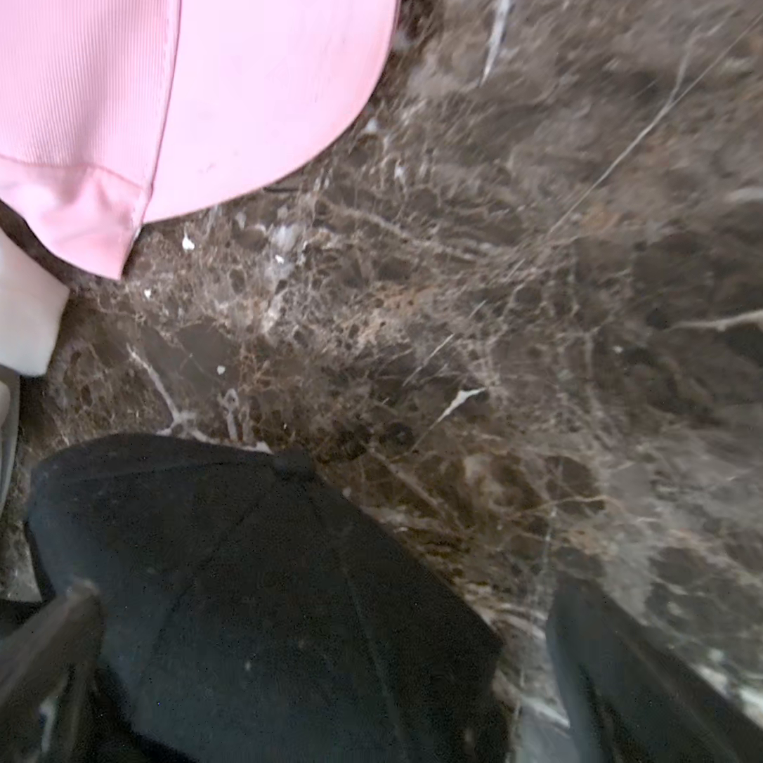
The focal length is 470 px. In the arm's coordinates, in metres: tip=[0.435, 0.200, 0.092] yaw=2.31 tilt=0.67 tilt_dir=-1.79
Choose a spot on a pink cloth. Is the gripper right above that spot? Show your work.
Pink cloth: pixel (137, 85)
Where the gripper would land: (424, 509)
Error right in the picture ≈ -0.098 m
Error up in the picture ≈ 0.145 m
Picture right, in the arm's axes = (cos(yaw), sin(yaw)) = (cos(2.31), sin(2.31)) = (-0.674, 0.739)
Picture up, in the arm's axes = (-sin(yaw), cos(yaw)) = (-0.739, -0.674)
Move = error right * picture right + error up * picture up = -0.098 * (-0.674, 0.739) + 0.145 * (-0.739, -0.674) = (-0.041, -0.170) m
New position = tip + move = (0.435, 0.200) + (-0.041, -0.170) = (0.394, 0.030) m
Length of the move = sqrt((-0.041)^2 + (-0.170)^2) = 0.175 m
Lined up (within 0.02 m)? 0.175 >= 0.02, so no
